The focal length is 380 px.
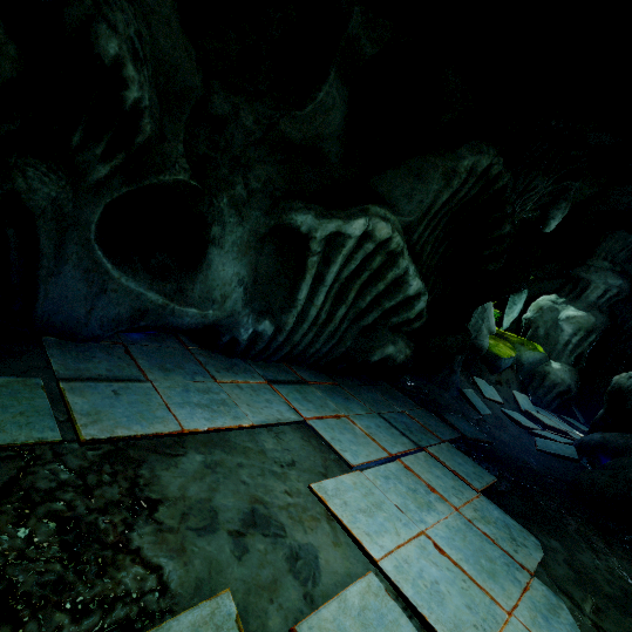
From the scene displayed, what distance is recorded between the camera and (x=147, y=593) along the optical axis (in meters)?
1.86

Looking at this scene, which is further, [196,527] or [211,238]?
[211,238]

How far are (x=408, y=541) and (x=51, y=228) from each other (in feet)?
13.4

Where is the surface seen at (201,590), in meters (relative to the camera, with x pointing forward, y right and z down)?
(2.01, -0.65, 1.55)

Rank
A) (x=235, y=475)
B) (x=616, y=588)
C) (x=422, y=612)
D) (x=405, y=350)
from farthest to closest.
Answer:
1. (x=405, y=350)
2. (x=616, y=588)
3. (x=235, y=475)
4. (x=422, y=612)

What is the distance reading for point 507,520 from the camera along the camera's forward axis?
4.19 metres

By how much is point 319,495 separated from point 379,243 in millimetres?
3057

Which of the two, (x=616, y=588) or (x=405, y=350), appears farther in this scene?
(x=405, y=350)

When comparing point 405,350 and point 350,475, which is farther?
point 405,350

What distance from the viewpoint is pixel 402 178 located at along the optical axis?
17.2 feet

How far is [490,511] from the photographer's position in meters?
4.20

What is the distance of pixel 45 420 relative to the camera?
100.0 inches

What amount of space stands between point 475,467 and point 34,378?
5.20m

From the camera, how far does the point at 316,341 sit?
548 centimetres

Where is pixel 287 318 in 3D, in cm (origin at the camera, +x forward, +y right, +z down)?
(491, -38, 5)

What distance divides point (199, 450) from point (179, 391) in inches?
32.6

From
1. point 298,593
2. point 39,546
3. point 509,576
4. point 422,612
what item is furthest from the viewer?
point 509,576

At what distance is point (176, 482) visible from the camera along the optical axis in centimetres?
262

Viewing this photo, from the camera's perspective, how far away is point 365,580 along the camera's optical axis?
2498 millimetres

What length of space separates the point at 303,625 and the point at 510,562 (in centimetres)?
244

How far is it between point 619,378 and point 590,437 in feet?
5.15

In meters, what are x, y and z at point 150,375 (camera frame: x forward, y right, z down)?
(3.74, -1.70, 0.62)

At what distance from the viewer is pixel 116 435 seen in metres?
2.71
